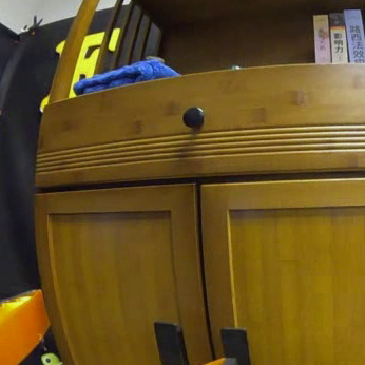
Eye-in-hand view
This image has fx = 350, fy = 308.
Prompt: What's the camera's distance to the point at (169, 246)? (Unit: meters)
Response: 0.403 m

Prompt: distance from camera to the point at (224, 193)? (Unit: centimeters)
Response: 37.7 cm

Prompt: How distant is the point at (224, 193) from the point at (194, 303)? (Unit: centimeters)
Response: 15.3 cm

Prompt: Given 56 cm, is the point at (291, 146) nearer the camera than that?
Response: Yes

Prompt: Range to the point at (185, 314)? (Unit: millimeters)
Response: 388 mm

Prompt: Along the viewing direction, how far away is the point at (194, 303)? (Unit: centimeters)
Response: 38.4 cm

